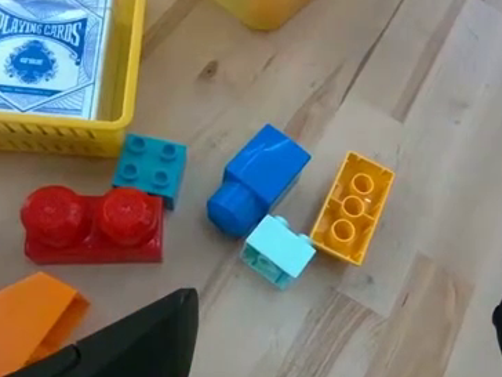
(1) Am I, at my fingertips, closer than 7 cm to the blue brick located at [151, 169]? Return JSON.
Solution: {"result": false}
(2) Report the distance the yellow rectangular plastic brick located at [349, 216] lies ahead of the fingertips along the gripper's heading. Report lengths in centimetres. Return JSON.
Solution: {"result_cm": 14.1}
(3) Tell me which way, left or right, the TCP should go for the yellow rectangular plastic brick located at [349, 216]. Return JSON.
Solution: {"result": "right"}
